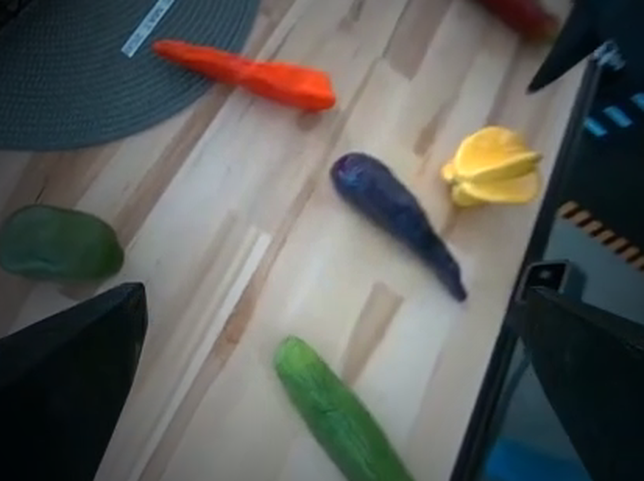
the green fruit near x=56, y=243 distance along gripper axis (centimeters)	18.1
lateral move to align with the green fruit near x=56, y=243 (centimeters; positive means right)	-15.5
